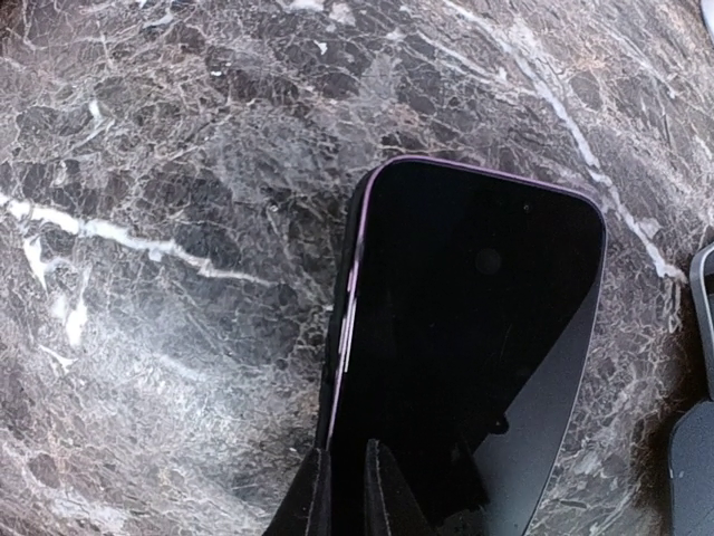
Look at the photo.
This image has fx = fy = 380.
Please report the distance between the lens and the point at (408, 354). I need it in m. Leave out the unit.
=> 0.091
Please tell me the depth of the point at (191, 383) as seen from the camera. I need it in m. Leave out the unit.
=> 0.107
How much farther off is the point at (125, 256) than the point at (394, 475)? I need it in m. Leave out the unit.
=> 0.029
